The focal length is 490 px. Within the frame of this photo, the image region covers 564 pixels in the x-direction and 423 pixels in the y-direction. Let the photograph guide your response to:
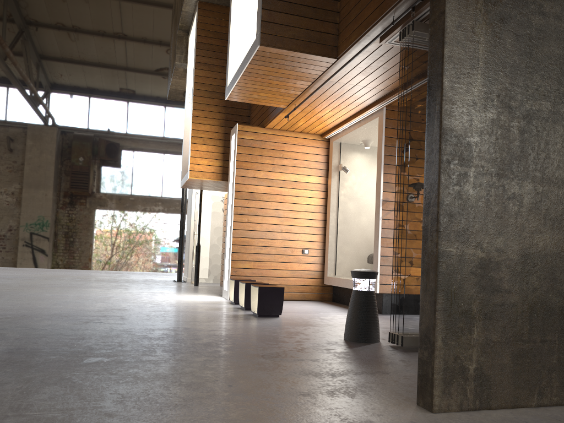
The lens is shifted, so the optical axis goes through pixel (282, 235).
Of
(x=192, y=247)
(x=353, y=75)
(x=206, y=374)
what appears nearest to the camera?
(x=206, y=374)

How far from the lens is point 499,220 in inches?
105

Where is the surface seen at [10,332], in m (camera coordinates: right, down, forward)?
(-2.40, 0.85, 4.30)

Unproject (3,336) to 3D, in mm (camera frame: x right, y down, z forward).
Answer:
(-2331, 845, 4083)

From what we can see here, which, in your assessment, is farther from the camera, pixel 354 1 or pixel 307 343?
pixel 354 1

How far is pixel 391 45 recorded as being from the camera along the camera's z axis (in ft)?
16.5

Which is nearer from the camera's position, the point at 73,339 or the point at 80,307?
the point at 73,339

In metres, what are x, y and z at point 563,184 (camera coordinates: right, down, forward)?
(1.62, -0.29, 2.81)

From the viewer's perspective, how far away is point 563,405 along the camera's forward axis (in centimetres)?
276

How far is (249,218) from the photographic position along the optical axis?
857 centimetres

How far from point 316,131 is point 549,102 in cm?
617

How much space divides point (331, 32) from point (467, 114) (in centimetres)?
342

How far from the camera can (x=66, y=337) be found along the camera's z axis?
4162 mm

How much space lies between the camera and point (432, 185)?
263 centimetres

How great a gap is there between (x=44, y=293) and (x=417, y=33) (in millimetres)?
6896

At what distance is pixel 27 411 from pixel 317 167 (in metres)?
7.25

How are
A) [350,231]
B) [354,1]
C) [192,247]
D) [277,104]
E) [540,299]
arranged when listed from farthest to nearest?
[192,247]
[350,231]
[277,104]
[354,1]
[540,299]

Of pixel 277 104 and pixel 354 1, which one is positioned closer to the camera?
pixel 354 1

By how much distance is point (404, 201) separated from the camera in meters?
4.48

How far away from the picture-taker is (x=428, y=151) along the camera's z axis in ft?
8.82

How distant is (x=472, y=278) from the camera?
261 centimetres

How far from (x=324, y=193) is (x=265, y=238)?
141 centimetres

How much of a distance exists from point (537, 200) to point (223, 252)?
31.1 feet
